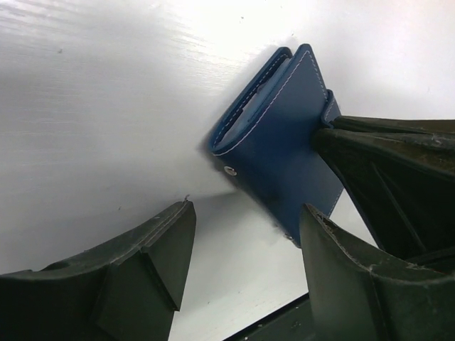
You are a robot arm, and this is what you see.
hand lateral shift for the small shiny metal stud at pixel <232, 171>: left: 0.7 centimeters
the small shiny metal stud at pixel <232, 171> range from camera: 15.3 centimeters
